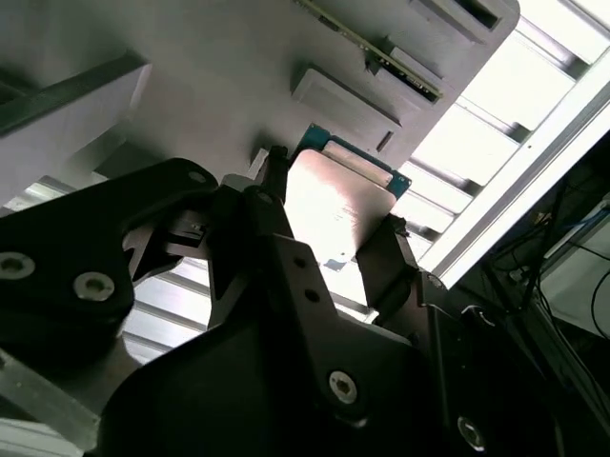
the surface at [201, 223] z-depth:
10.3 centimeters
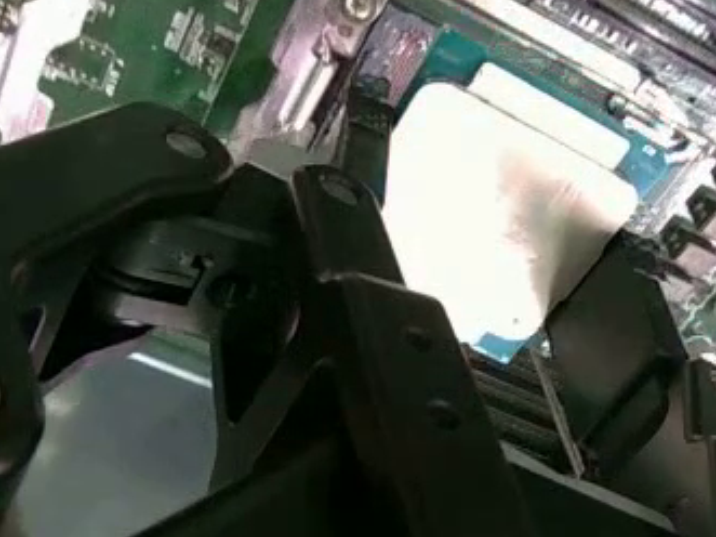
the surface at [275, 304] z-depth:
10.8 centimeters
